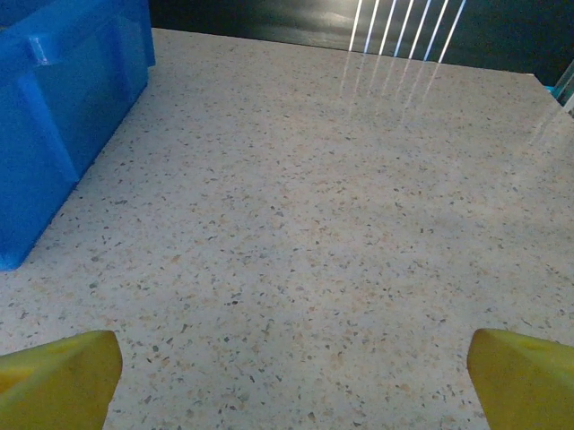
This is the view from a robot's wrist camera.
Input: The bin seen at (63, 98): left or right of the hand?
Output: left
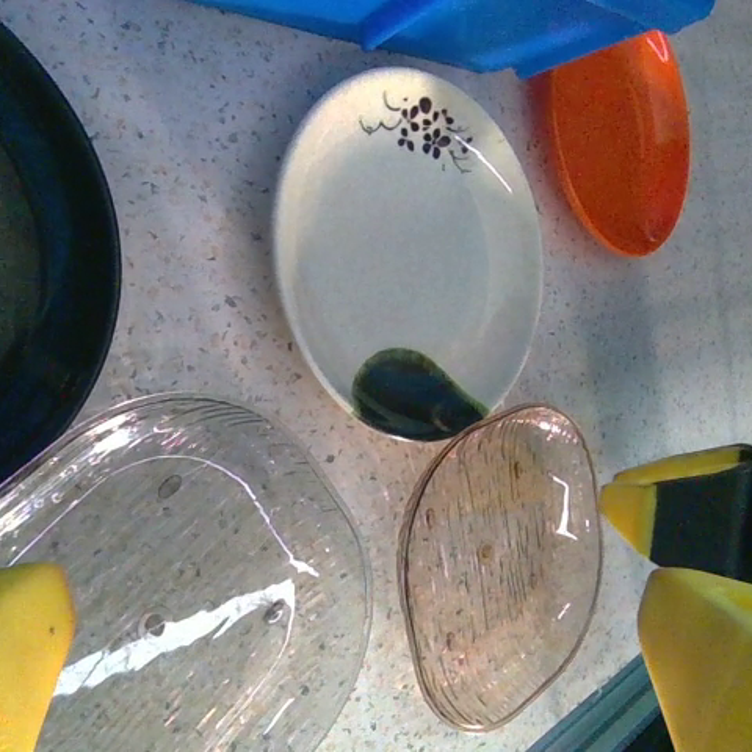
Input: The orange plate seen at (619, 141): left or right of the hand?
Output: right
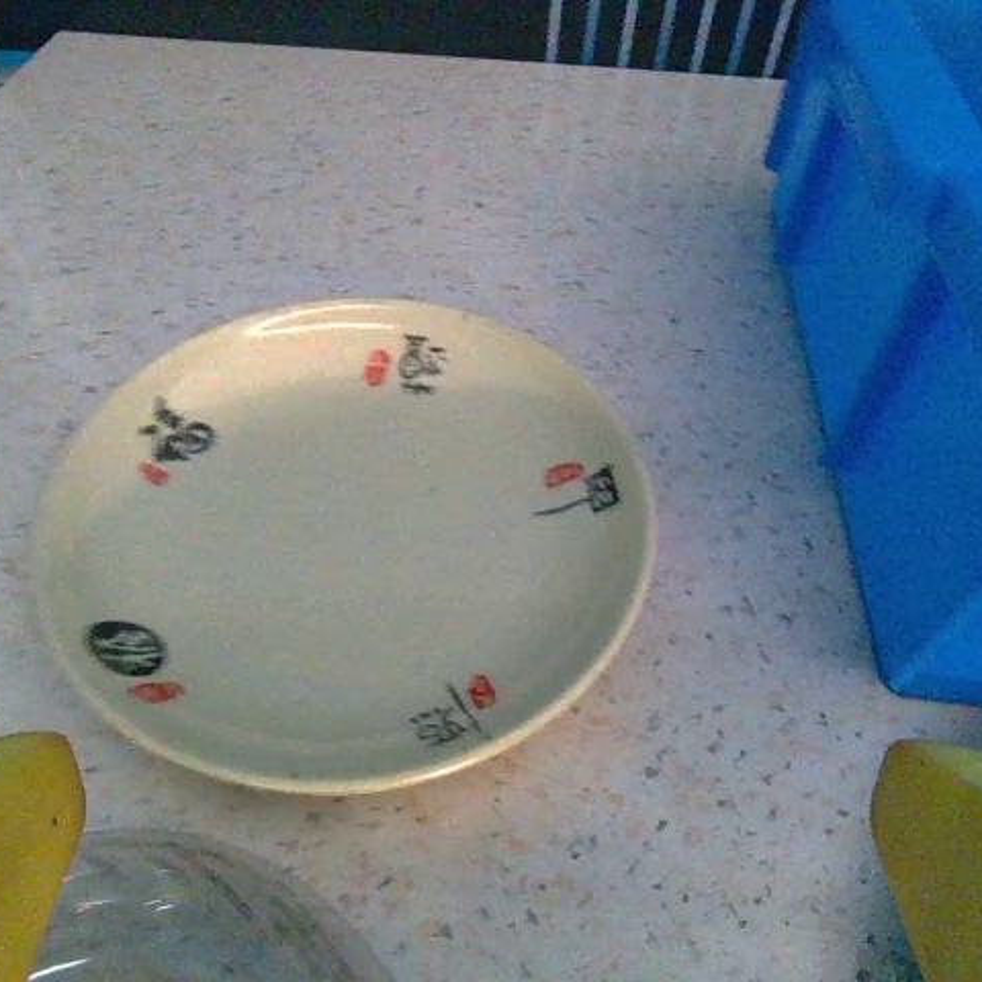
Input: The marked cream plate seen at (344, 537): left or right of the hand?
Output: left
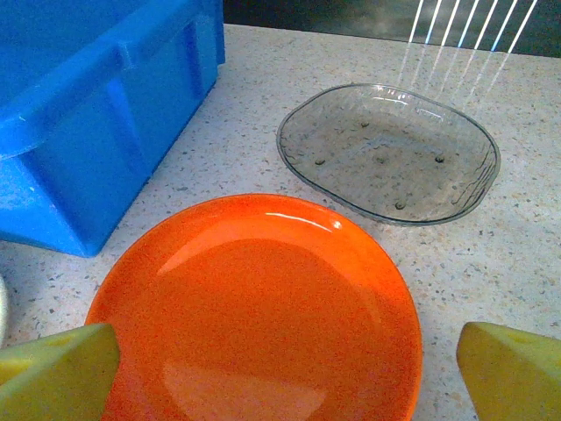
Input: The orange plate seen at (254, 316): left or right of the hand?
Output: left
